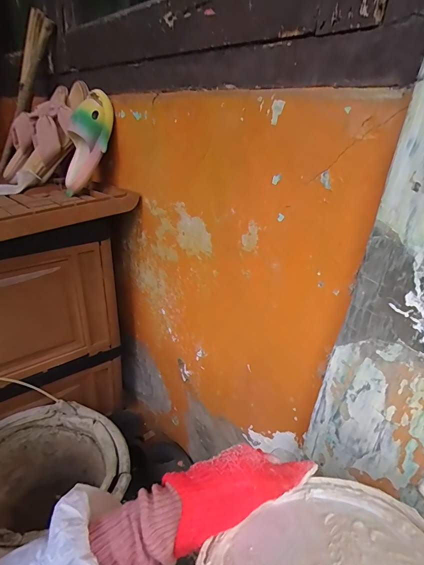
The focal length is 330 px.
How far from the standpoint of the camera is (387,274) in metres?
0.309

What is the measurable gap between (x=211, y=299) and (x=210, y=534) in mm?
346

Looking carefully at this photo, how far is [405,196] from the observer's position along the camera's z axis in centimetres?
28.2

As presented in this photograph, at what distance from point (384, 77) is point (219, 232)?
0.899 feet

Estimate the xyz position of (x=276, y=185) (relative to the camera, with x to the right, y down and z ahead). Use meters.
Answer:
(0.079, -0.120, 0.403)

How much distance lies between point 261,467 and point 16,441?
588mm

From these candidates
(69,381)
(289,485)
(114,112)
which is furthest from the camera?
(69,381)

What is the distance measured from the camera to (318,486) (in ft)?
1.026

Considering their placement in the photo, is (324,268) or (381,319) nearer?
(381,319)

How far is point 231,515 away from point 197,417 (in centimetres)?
44.1

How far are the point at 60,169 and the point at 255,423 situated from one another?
0.683 meters

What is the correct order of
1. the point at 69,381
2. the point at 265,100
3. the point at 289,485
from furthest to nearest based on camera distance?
the point at 69,381 → the point at 265,100 → the point at 289,485

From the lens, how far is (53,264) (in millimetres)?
610

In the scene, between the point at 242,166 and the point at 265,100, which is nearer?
the point at 265,100

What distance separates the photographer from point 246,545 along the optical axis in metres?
0.269

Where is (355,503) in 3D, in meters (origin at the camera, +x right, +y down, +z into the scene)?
(0.126, 0.195, 0.288)

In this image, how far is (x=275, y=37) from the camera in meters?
0.364

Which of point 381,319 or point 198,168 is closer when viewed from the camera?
point 381,319

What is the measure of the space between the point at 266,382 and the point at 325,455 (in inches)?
5.26

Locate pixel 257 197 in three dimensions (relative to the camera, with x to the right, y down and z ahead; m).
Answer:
(0.060, -0.112, 0.429)

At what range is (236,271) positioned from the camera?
499 millimetres

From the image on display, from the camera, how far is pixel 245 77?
0.403 m

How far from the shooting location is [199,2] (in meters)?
0.429
